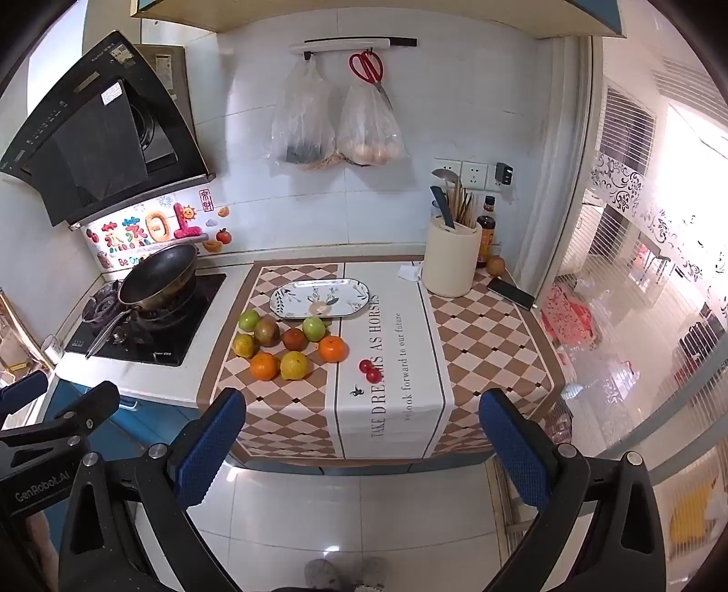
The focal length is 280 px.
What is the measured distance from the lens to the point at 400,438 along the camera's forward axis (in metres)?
0.626

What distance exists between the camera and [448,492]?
101.1 centimetres

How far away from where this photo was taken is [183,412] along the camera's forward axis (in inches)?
23.59

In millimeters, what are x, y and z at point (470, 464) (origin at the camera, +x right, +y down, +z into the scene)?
(504, 727, 1100)

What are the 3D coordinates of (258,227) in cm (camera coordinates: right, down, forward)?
(-34.9, -27.5, 86.8)

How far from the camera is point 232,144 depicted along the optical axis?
663mm

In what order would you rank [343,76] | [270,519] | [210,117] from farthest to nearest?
[270,519]
[210,117]
[343,76]

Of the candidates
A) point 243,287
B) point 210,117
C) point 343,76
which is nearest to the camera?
point 343,76

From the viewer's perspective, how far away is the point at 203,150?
66.1cm

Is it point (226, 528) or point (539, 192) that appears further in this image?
point (226, 528)

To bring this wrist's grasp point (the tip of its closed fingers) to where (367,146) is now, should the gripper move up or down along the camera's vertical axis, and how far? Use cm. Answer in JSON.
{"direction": "up", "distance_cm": 43.9}

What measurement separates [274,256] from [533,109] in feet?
3.276

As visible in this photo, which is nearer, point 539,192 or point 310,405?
point 310,405

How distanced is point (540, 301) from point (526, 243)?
0.209 meters

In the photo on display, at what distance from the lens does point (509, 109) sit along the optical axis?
0.585 meters

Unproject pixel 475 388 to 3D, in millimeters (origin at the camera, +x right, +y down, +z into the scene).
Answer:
(244, 172, 560)

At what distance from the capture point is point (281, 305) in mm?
758

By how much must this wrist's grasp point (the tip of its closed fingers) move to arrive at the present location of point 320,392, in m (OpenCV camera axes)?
(-0.091, 0.139, 0.440)

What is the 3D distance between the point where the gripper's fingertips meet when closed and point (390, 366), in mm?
499

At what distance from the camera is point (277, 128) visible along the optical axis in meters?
0.554

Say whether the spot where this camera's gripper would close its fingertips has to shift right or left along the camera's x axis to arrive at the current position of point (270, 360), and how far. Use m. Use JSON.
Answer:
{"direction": "left", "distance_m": 0.204}

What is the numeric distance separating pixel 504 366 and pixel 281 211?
2.561ft

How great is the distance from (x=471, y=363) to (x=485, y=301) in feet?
0.798

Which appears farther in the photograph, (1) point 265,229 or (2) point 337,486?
(2) point 337,486

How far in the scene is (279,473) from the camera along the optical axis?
1089mm

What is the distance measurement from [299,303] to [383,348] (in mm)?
276

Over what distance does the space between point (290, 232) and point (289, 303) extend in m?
0.269
